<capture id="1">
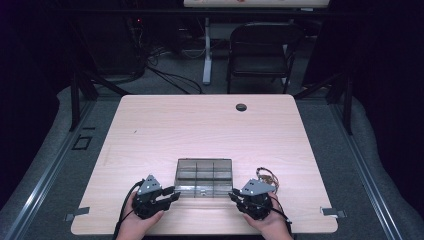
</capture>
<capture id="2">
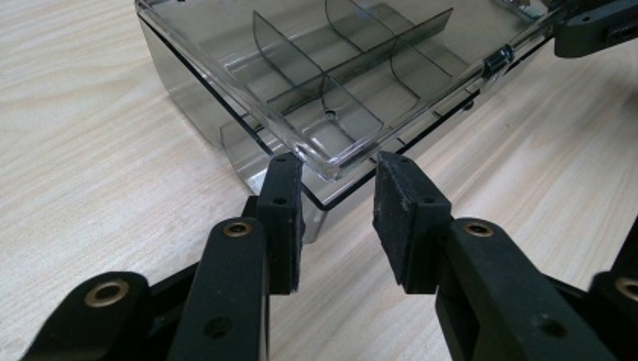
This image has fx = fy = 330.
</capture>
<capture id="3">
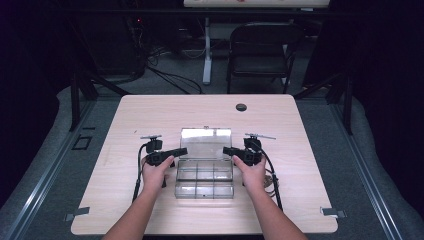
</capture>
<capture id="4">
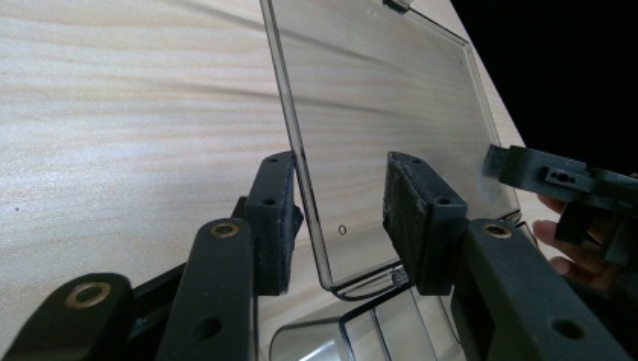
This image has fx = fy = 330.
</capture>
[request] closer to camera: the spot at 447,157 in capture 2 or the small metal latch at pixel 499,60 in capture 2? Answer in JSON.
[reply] {"estimate": "small metal latch at pixel 499,60 in capture 2"}
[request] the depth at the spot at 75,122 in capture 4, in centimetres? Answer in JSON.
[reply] {"estimate_cm": 10.8}
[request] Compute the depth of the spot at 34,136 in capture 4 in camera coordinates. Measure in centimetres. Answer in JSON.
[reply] {"estimate_cm": 9.9}
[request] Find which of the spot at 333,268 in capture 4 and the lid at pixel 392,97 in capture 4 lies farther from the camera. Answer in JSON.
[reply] {"estimate": "lid at pixel 392,97 in capture 4"}
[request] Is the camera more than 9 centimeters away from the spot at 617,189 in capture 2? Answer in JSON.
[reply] {"estimate": true}
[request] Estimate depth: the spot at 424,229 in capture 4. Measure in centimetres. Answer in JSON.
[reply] {"estimate_cm": 7.7}
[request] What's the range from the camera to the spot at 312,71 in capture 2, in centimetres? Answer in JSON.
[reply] {"estimate_cm": 20.0}
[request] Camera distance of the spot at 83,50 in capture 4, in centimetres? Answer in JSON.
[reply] {"estimate_cm": 11.9}
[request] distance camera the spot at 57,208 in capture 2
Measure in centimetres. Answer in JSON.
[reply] {"estimate_cm": 13.9}
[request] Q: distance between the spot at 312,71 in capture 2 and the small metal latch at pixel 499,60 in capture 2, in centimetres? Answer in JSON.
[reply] {"estimate_cm": 10.0}
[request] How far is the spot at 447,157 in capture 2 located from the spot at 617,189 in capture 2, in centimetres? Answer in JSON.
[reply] {"estimate_cm": 10.8}
